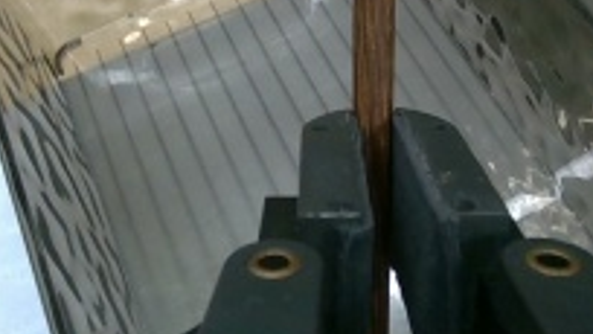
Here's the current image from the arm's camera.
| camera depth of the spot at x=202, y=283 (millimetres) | 218 |
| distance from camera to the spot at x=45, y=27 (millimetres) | 250 |
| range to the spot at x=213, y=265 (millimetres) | 220 |
